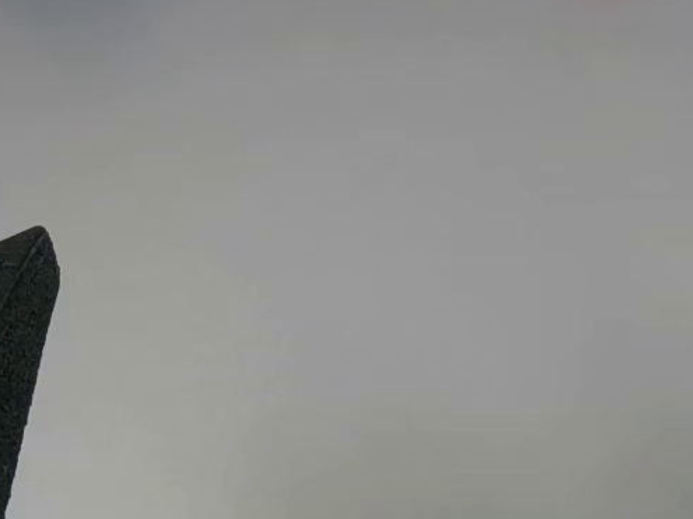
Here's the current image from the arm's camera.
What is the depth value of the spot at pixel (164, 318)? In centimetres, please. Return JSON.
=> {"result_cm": 31.0}
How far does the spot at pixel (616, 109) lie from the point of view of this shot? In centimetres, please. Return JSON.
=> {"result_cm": 39.5}
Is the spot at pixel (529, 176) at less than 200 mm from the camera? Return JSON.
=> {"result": false}
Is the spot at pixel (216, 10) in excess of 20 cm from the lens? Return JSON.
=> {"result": true}
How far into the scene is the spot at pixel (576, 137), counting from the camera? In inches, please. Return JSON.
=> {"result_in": 15.0}
